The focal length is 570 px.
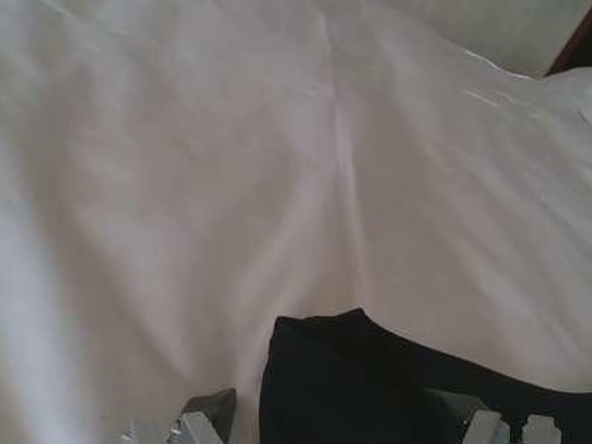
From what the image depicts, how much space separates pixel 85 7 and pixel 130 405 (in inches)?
15.45

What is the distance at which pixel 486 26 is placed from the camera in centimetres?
323.4

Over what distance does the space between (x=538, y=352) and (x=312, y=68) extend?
346 mm

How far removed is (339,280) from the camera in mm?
286

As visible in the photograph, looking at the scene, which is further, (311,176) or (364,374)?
(311,176)

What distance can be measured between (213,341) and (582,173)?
653mm

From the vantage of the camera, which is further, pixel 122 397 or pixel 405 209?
pixel 405 209

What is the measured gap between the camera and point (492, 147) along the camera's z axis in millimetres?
621

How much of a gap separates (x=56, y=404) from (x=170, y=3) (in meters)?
0.479

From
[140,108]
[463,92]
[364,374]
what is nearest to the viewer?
[364,374]

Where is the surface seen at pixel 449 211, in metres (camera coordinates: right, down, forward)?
(0.115, -0.007, 0.430)

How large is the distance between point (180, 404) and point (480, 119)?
23.38 inches

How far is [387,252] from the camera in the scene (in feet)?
1.088

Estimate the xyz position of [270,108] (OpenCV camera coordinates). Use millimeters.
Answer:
(-19, -86, 445)

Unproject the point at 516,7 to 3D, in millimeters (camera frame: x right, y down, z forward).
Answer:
(1203, -1160, 3193)

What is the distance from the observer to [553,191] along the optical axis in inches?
23.21

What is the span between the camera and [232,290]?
25.0 centimetres

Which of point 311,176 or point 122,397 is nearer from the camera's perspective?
point 122,397

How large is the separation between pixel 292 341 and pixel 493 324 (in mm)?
152

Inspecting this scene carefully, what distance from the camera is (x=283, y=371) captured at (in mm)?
220

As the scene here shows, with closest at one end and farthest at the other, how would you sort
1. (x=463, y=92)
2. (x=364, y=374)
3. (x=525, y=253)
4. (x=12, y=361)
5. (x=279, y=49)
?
(x=12, y=361) < (x=364, y=374) < (x=525, y=253) < (x=279, y=49) < (x=463, y=92)

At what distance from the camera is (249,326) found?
234 mm

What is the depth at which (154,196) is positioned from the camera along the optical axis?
0.289 m
